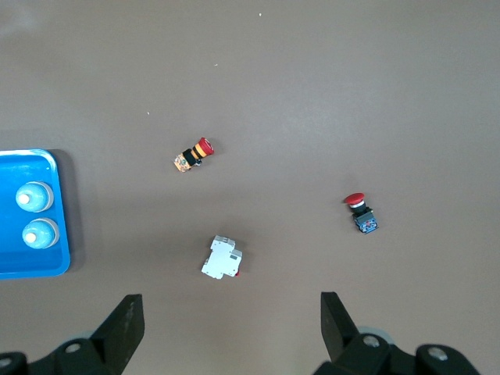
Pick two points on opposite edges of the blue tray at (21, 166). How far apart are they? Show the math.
True size ≈ 26.4 cm
Edge pixels: (35, 149), (35, 276)
Apparent size = 276 - 149 = 127 px
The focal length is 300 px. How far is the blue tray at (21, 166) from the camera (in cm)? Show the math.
Depth = focal length · true size / apparent size = 300 · 26.4 / 127 = 62.4 cm
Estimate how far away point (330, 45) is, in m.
0.587
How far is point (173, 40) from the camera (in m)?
0.591
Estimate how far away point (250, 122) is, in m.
0.608
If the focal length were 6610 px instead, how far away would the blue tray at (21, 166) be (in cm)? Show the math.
Depth = focal length · true size / apparent size = 6610 · 26.4 / 127 = 1374.0 cm
